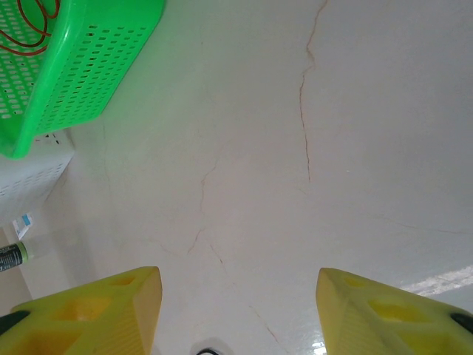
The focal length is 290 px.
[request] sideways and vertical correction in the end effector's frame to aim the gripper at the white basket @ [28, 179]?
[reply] It's 26.0 cm left and 9.0 cm down in the gripper's frame.
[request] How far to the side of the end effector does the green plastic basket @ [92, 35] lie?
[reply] Around 10.7 cm left.
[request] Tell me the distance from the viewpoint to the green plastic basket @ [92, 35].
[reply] I'd estimate 21.0 cm.
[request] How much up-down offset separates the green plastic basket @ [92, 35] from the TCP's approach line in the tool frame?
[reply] 7.1 cm up.
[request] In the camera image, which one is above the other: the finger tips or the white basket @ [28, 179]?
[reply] In the camera image, the white basket @ [28, 179] is above the finger tips.
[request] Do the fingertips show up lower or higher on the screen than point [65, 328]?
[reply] The fingertips are higher in the image.
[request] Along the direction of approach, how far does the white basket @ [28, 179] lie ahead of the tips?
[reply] It's 24.7 cm.
